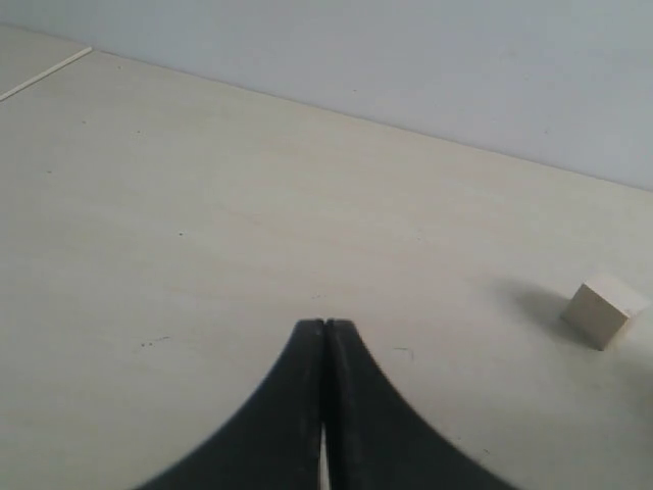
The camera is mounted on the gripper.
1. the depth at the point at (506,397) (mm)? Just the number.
345
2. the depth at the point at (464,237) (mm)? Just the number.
493
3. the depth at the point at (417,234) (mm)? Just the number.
481
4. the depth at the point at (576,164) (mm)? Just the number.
662
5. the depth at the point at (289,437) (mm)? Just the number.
70
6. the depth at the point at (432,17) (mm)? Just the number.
584
